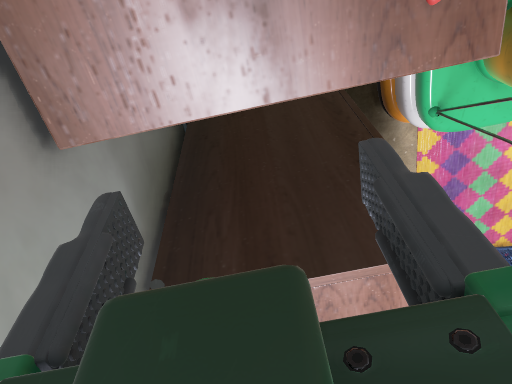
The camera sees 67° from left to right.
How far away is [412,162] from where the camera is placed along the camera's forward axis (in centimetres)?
134.0

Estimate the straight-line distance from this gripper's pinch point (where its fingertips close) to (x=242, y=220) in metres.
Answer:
0.501

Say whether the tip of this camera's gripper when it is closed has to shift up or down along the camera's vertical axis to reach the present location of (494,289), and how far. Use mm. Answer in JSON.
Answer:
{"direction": "down", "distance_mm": 19}

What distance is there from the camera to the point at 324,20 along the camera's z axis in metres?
0.344

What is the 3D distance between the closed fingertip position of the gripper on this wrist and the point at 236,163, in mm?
676

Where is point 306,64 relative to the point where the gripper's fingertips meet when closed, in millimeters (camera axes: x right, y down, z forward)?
(53, -122, 206)

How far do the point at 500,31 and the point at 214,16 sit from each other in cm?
26.5

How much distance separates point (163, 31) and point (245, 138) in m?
0.589

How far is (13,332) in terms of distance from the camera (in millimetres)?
99

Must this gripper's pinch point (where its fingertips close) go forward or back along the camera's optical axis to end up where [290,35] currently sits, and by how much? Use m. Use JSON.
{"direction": "forward", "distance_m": 0.191}

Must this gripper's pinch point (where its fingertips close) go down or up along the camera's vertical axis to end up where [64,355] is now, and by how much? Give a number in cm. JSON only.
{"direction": "down", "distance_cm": 3.9}

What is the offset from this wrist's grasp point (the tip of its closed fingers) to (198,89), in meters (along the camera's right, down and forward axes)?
(-0.051, -0.100, 0.213)

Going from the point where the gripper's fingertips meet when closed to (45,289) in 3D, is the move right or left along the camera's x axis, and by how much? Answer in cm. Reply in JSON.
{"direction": "left", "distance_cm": 5.6}

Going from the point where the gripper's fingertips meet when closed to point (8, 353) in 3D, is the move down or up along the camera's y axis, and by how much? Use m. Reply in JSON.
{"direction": "down", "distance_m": 0.038}

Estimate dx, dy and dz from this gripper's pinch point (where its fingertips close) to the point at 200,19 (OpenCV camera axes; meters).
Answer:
(-0.044, -0.153, 0.179)

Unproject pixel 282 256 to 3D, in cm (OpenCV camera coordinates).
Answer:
(3.9, 9.5, 56.4)

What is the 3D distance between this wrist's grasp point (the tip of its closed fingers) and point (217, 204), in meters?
0.559

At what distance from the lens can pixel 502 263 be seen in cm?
8.6

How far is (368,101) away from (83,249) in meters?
1.199

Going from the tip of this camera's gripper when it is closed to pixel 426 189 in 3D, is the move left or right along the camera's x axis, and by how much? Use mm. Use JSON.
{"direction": "right", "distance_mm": 55}
